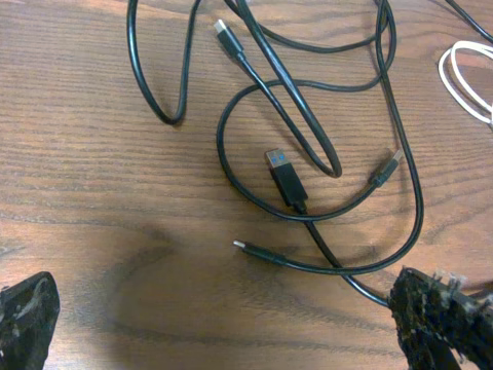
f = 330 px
| tool-frame planar gripper move to the thicker connector at pixel (227, 37) (cm) | right by 0.5, up by 6.7 |
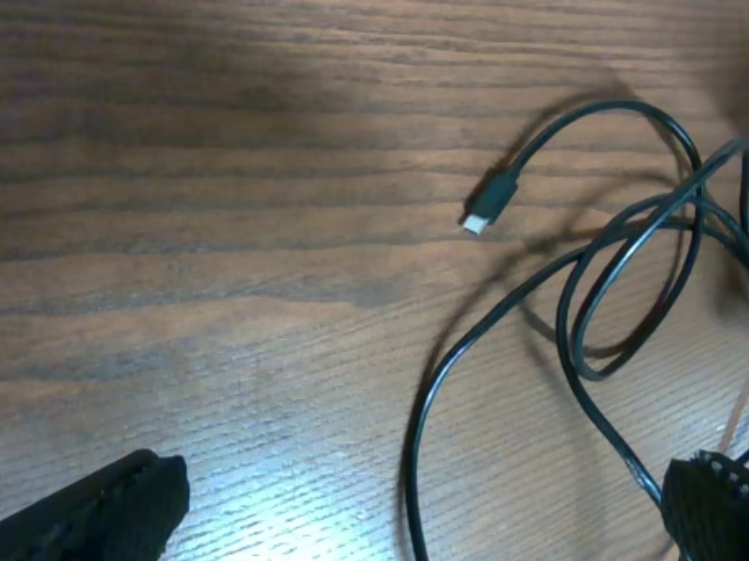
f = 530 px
| tool-frame planar gripper move to the small plug at pixel (496, 190) (cm) | right by 2.7, up by 1.6 |
